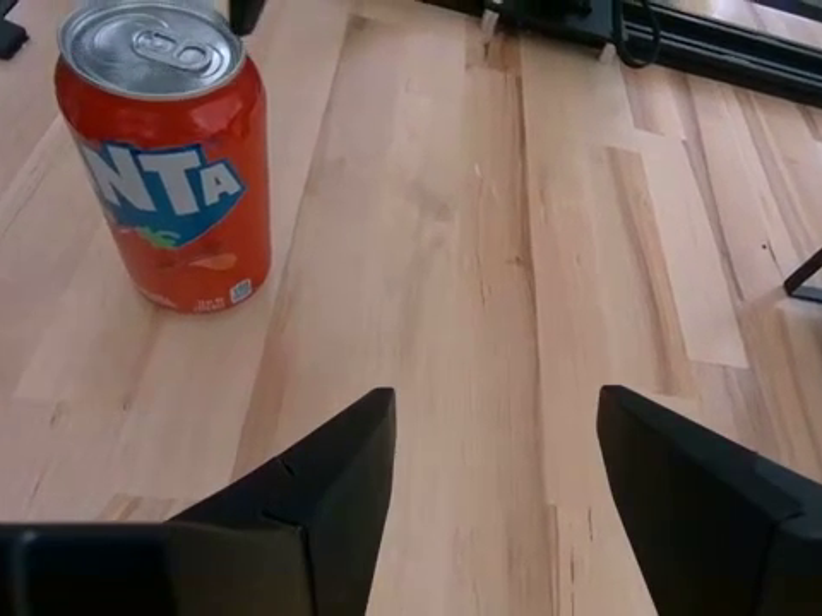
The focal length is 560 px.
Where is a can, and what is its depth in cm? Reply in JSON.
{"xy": [160, 93], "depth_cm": 16.8}
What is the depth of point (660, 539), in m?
0.081
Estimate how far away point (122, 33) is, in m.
0.175
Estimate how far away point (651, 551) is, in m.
0.084
